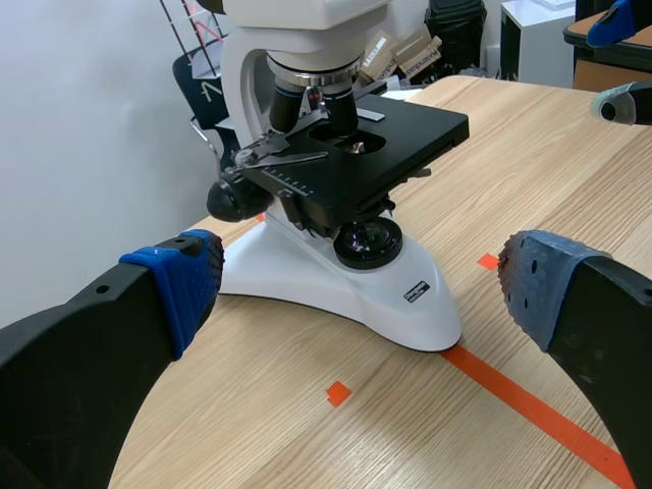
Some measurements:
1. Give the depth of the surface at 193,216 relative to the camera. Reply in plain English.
The camera is separated from the surface at 193,216 by 157.6 cm.
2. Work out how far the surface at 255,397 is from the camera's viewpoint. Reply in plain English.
In camera coordinates, the surface at 255,397 has a depth of 37.2 cm.
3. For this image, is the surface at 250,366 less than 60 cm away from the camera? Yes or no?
Yes.
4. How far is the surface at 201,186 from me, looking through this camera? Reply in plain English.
The distance between the lens and the surface at 201,186 is 157.4 cm.
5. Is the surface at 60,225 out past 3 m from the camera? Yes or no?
No.
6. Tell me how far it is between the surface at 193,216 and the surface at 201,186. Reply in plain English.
Taking depth into account, the surface at 193,216 and the surface at 201,186 are 12.1 cm apart.
